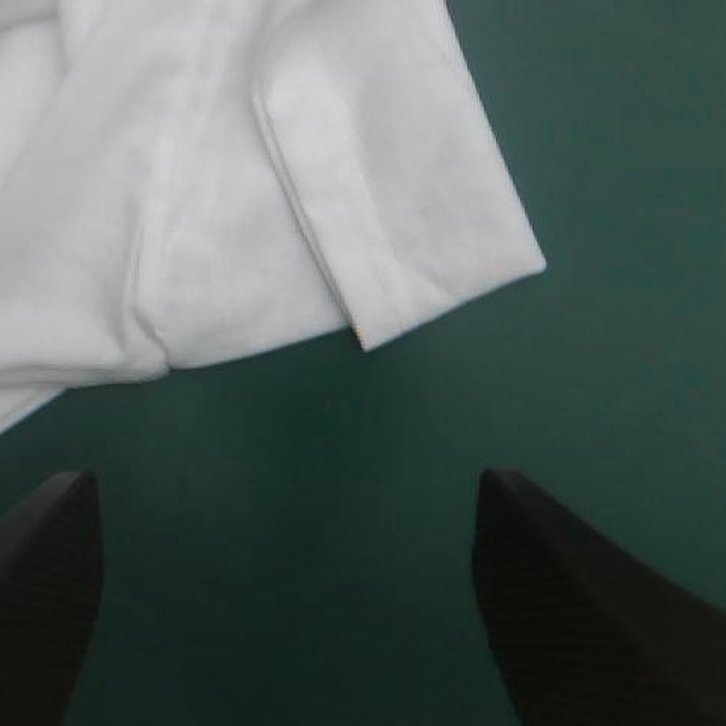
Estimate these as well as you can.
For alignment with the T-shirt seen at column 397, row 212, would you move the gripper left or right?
right
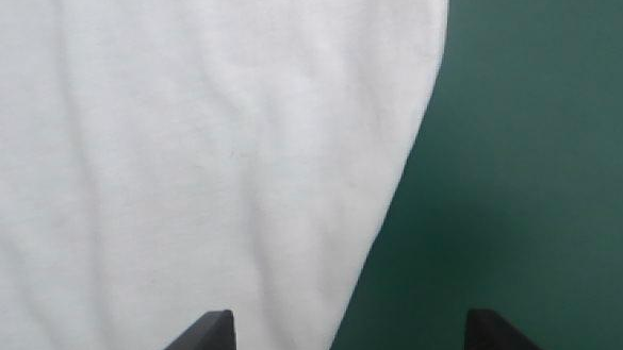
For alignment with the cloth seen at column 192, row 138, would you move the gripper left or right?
left
